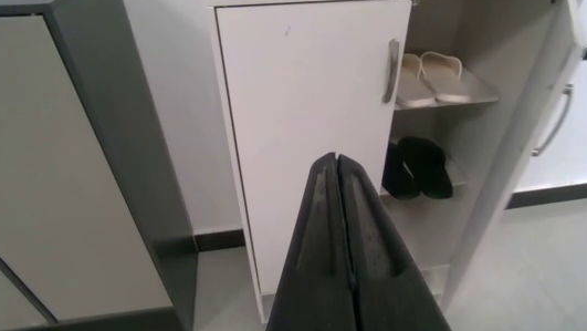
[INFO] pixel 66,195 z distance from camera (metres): 0.594
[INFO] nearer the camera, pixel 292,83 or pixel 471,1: pixel 292,83
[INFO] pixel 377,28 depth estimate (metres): 0.502
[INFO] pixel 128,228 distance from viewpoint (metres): 0.656
